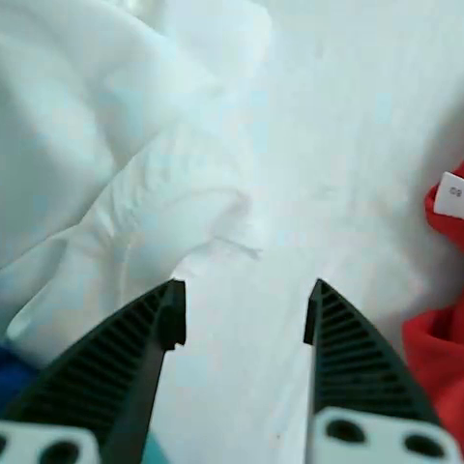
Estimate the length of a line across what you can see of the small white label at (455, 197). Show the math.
True size: about 1.6 cm
Opposite edges: (450, 216), (461, 178)
Size in pixels = sqrt((461 - 450)^2 + (216 - 178)^2) = 40 px
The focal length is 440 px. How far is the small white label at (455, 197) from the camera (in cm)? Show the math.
Depth = focal length * true size / size in pixels = 440 * 1.6 / 40 = 17.6 cm
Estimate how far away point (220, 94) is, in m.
0.178
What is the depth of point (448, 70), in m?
0.193
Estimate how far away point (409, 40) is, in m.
0.194
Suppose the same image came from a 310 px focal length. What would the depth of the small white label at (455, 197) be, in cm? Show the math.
Depth = focal length * true size / size in pixels = 310 * 1.6 / 40 = 12.4 cm
